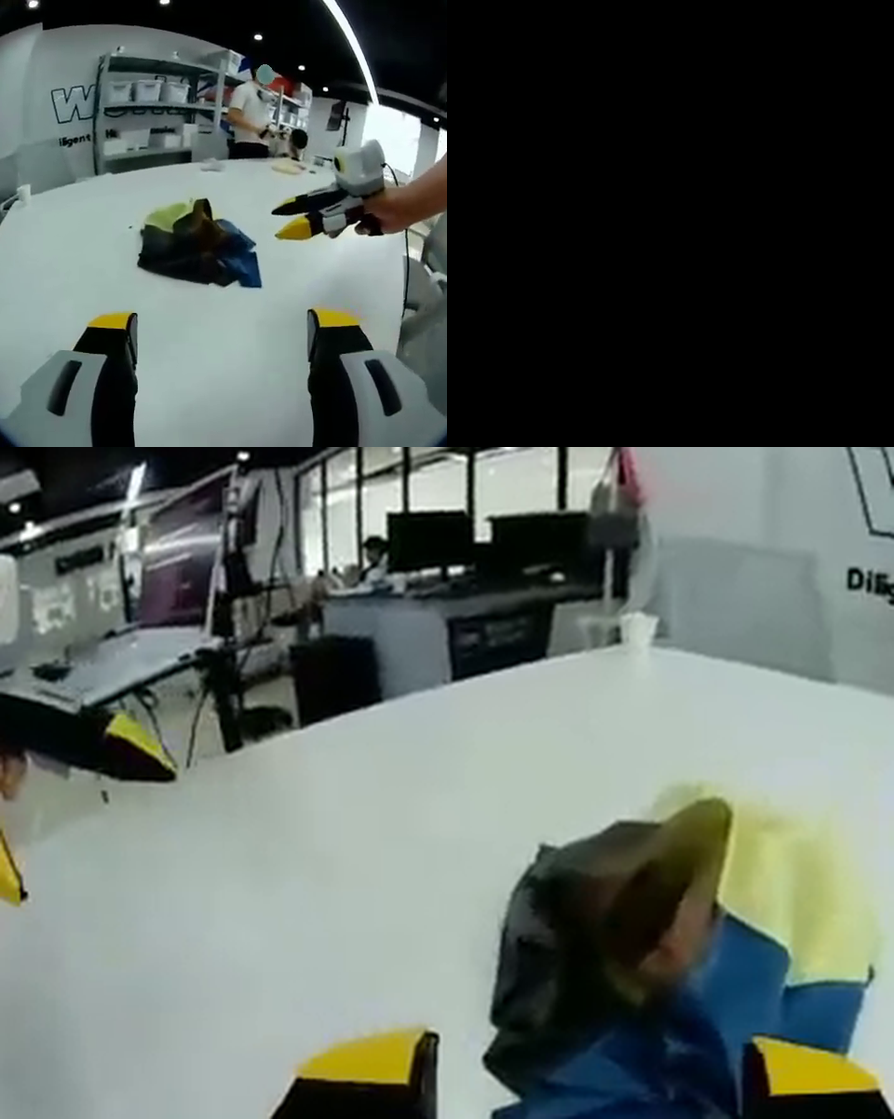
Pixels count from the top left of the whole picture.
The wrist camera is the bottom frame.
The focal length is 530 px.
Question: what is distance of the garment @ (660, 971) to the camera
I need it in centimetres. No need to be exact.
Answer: approx. 20 cm

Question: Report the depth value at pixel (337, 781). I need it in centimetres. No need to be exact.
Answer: approx. 53 cm

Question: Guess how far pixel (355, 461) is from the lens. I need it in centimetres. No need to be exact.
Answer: approx. 522 cm

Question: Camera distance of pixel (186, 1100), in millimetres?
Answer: approx. 214 mm

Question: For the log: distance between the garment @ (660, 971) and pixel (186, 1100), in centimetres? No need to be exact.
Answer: approx. 24 cm

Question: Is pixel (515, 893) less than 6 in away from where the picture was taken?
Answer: nope

